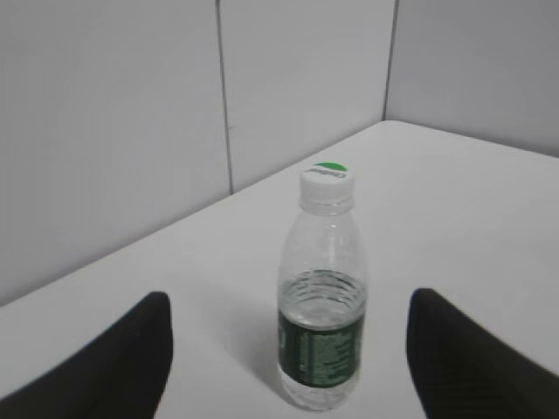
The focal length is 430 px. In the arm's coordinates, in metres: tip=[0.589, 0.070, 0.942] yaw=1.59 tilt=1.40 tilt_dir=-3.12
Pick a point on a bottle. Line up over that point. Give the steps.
Bottle: at (320, 305)
Where the gripper would land: below the picture
Offset right in the picture ≈ 0.019 m
Offset up in the picture ≈ 0.112 m
Picture right, in the arm's axes = (cos(yaw), sin(yaw)) = (cos(1.59), sin(1.59)) = (-0.019, 1.000)
Picture up, in the arm's axes = (-sin(yaw), cos(yaw)) = (-1.000, -0.019)
Move = offset right × picture right + offset up × picture up = 0.019 × (-0.019, 1.000) + 0.112 × (-1.000, -0.019) = (-0.112, 0.017) m
New position = tip + move = (0.589, 0.070) + (-0.112, 0.017) = (0.477, 0.087) m
Length of the move = √((-0.112)² + 0.017²) = 0.113 m
Lined up to begin with (within 0.02 m)? 0.113 ≥ 0.02, so no
